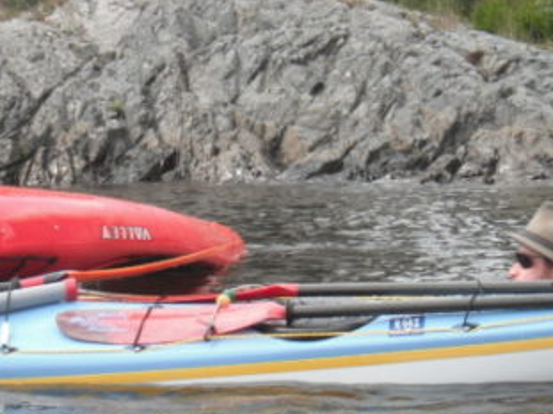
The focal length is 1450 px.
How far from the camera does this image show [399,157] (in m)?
14.9

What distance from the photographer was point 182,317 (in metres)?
5.92

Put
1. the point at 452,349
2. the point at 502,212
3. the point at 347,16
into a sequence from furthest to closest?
the point at 347,16 > the point at 502,212 > the point at 452,349

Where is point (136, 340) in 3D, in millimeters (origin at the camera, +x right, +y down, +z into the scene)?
(-563, 534, 5794)

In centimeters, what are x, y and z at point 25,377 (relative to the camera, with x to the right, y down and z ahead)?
(-100, 68, 576)

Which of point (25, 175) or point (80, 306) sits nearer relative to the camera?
point (80, 306)

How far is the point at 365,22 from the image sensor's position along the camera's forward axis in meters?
16.4

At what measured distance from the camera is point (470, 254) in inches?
360

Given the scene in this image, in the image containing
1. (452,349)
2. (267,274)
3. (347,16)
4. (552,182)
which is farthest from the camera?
(347,16)

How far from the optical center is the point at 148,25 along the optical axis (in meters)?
17.0

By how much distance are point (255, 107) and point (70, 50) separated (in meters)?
2.49

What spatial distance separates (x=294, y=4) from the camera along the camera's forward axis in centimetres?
1684

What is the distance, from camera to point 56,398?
18.5 feet

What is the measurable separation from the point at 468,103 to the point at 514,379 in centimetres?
978

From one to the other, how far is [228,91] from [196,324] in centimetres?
1050

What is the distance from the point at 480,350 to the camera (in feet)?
18.0

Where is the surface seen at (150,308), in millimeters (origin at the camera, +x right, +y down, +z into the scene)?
(-525, 421, 6019)

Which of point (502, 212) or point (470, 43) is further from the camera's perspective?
point (470, 43)

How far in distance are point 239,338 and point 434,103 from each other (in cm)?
982

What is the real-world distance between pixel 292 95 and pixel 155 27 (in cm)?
208

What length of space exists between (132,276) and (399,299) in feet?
10.7

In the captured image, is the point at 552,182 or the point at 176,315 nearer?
the point at 176,315

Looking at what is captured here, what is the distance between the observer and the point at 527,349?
214 inches
